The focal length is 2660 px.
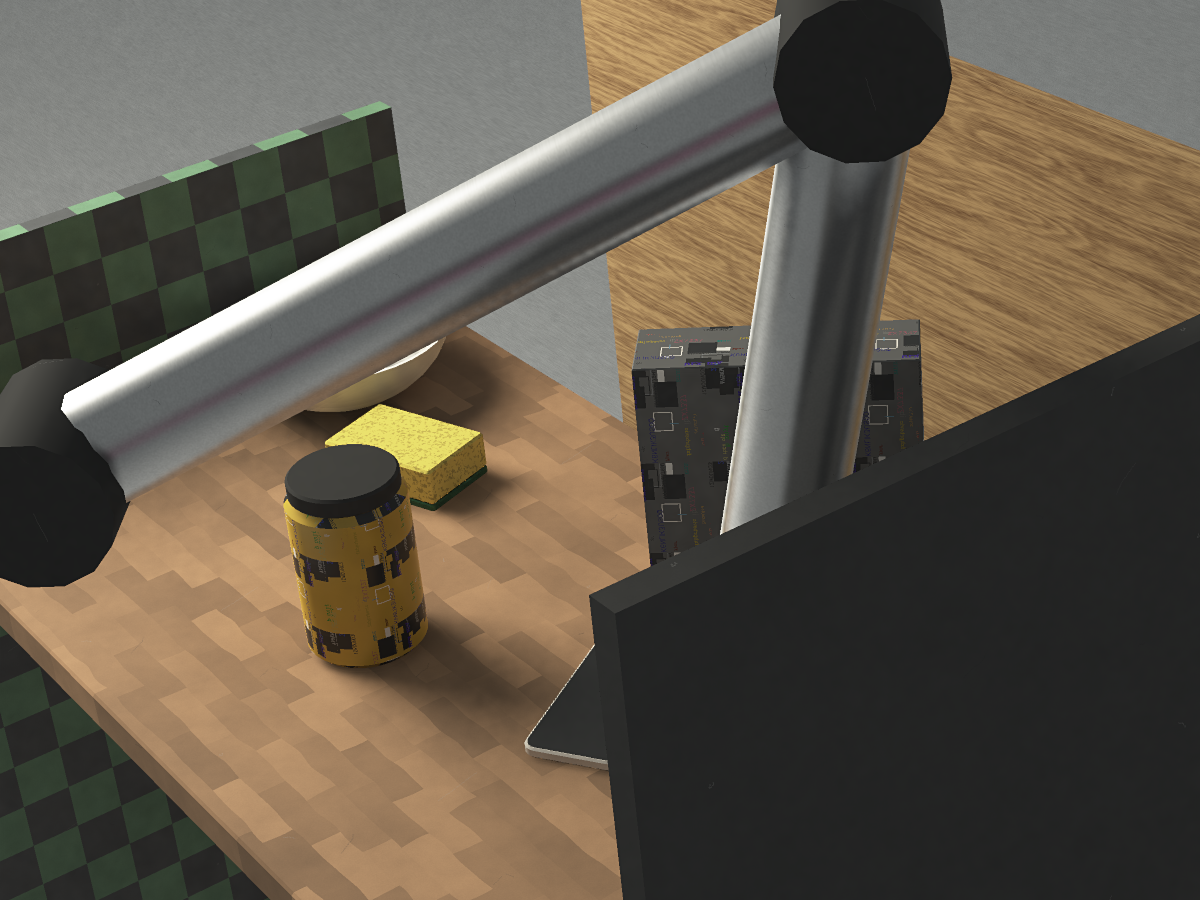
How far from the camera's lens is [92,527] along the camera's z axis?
1353 millimetres

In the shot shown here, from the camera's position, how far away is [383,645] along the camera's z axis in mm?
1902

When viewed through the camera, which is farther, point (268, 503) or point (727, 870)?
point (268, 503)

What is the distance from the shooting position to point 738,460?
143.1 cm

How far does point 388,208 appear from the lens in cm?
240.5

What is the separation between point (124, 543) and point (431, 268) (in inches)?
33.15

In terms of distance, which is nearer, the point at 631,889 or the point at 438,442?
the point at 631,889

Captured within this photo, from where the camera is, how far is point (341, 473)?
6.154 ft

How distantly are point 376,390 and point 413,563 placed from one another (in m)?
0.332

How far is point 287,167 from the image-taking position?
7.634 ft

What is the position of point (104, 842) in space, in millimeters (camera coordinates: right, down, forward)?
(-462, 366, 2483)

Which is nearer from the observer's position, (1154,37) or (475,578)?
(475,578)

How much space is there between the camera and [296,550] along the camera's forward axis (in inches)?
74.08

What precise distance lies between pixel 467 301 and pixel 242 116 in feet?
12.421

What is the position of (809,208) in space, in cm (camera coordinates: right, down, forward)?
(10.5, -12.1, 133.6)

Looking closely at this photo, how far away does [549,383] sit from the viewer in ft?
7.425

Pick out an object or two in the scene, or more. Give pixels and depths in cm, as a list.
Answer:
- jar [355,555]: 186.1 cm

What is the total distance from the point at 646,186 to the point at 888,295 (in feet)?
3.089
